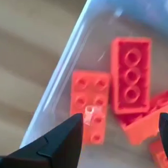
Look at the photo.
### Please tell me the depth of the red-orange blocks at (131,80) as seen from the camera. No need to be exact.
14 cm

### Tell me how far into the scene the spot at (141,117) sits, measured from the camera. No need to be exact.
15 cm

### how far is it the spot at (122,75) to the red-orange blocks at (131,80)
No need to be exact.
1 cm

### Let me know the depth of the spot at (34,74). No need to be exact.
17 cm

